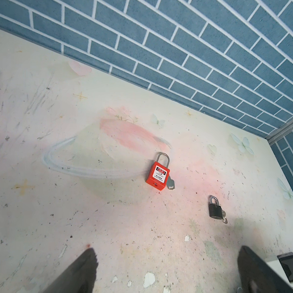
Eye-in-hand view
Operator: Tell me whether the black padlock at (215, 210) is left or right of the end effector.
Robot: right
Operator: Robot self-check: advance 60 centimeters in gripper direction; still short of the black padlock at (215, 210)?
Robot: No
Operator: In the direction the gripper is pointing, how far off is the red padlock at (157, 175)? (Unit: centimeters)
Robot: 23.4
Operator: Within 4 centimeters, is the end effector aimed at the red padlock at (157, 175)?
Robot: No
